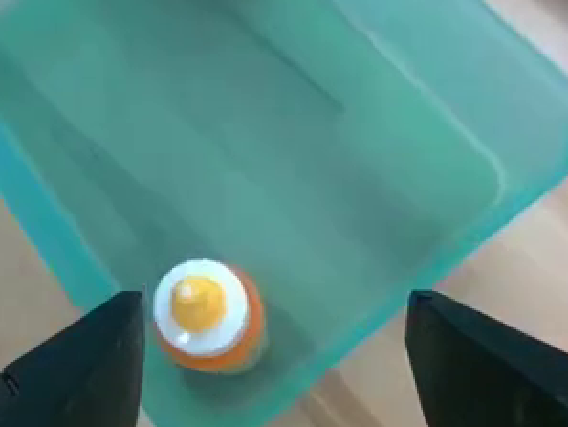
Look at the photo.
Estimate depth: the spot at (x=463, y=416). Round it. 0.09 metres
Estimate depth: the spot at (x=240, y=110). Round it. 0.30 metres
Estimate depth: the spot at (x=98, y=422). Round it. 0.07 metres
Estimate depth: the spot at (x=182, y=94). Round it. 0.30 metres
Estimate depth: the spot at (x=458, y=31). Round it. 0.31 metres
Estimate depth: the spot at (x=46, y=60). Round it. 0.31 metres
